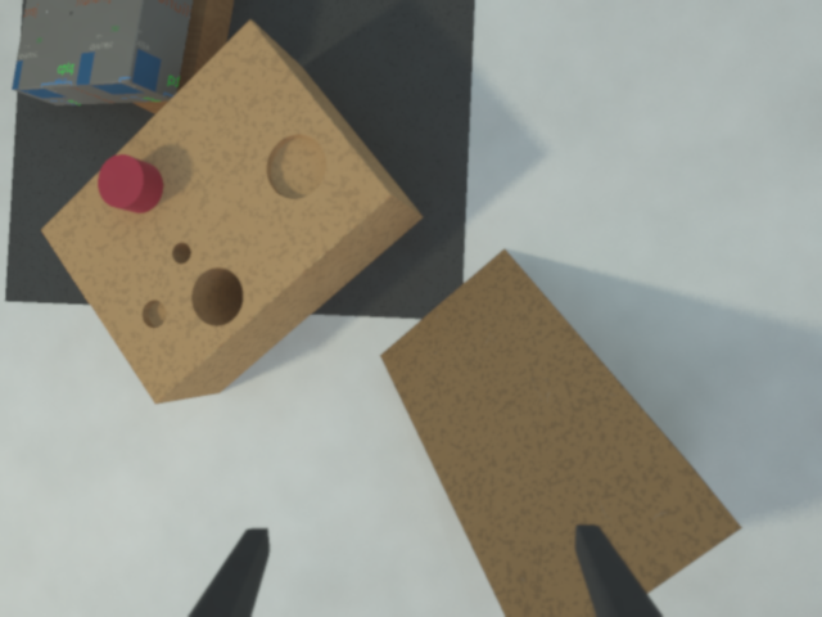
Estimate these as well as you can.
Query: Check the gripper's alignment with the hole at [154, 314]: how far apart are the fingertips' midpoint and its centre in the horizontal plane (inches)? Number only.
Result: 7
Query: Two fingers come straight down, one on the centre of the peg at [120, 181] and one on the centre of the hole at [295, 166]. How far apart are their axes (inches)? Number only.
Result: 3
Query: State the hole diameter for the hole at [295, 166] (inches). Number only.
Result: 1
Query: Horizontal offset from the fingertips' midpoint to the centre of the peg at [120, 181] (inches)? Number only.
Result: 8
